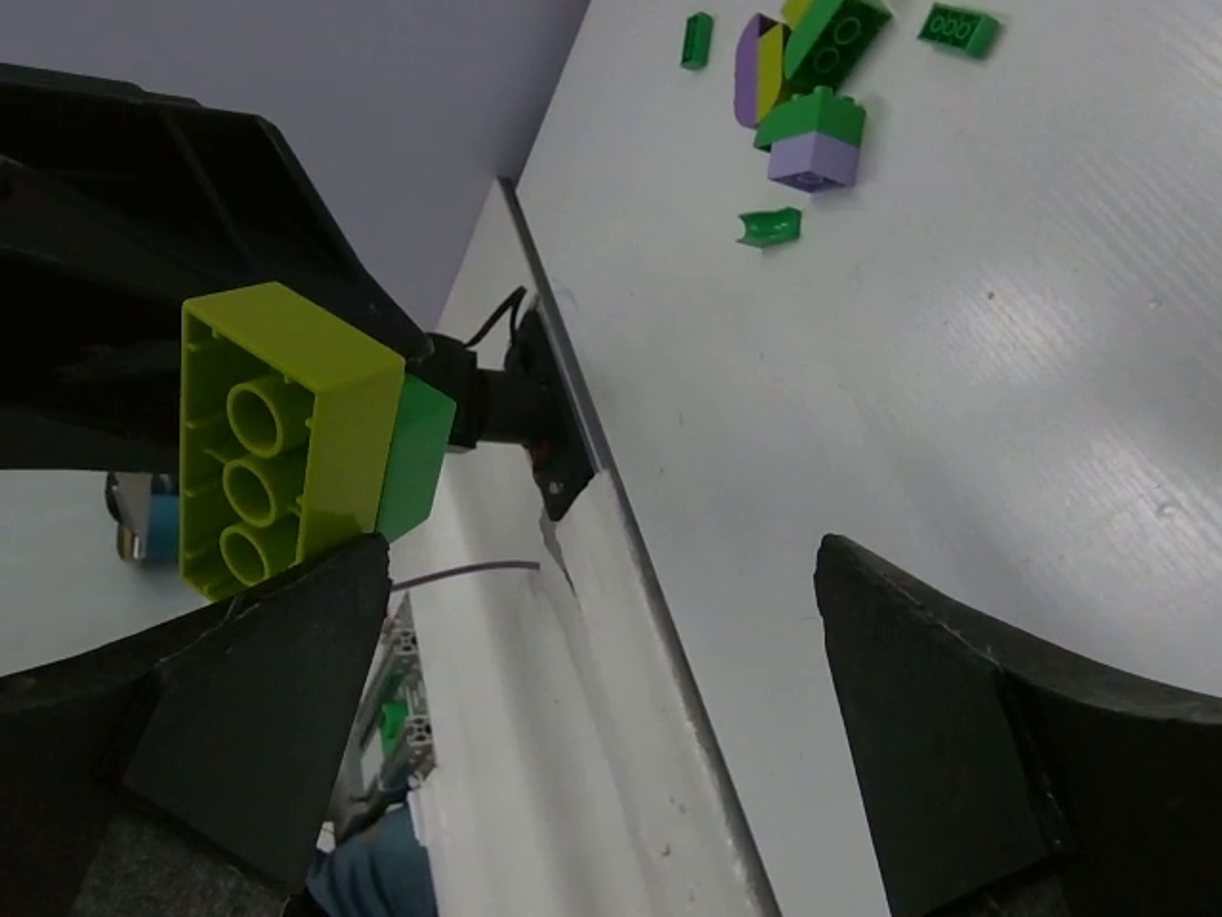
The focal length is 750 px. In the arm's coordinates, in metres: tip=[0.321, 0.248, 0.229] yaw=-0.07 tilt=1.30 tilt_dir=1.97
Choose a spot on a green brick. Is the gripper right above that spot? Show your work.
Green brick: at (291, 396)
Where the gripper would land: (1137, 558)
Gap right in the image ~ 0.001 m
Gap up in the image ~ 0.023 m
Image right, in the arm's axes = (cos(yaw), sin(yaw)) = (cos(-0.07), sin(-0.07)) = (0.998, -0.070)
Image up, in the arm's axes = (-sin(yaw), cos(yaw)) = (0.070, 0.998)
Move = gap right * image right + gap up * image up = 0.001 * (0.998, -0.070) + 0.023 * (0.070, 0.998) = (0.003, 0.023) m
New position = tip + move = (0.321, 0.248) + (0.003, 0.023) = (0.324, 0.271) m
Length of the move = sqrt(0.003**2 + 0.023**2) = 0.023 m
Lined up (within 0.02 m)? 0.023 >= 0.02, so no
